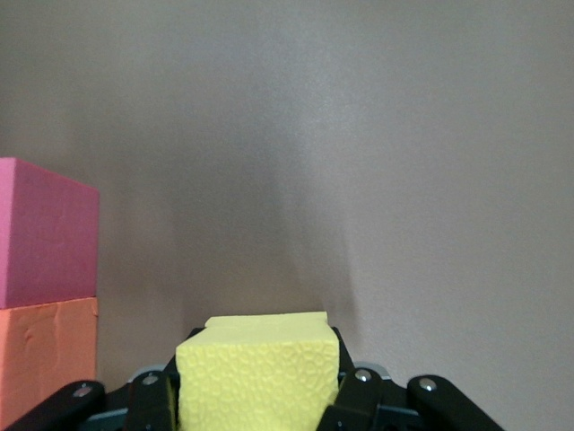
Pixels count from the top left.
Operator: Depth to the pink block at pixel (44, 233), please. Answer in cm. Roughly is fine.
Robot: The depth is 15 cm.
Operator: Depth to the spot at pixel (35, 58), please. Answer in cm. Roughly is fine.
Robot: The depth is 21 cm.
Operator: Depth to the spot at pixel (479, 85), please. Answer in cm. Roughly is fine.
Robot: The depth is 20 cm.
Operator: Depth to the yellow block at pixel (256, 367), please. Answer in cm. Roughly is fine.
Robot: The depth is 12 cm.
Operator: Depth to the spot at pixel (531, 383), please. Answer in cm. Roughly is fine.
Robot: The depth is 18 cm.
Operator: Depth to the spot at pixel (2, 260), please. Answer in cm. Roughly is fine.
Robot: The depth is 13 cm.
Operator: Camera-to-spot at pixel (343, 416) range? Answer in cm. Roughly is fine.
Robot: Somewhere near 9 cm.
Operator: Is the spot at pixel (387, 322) in excess of 30 cm from the lens? True or false?
Robot: false
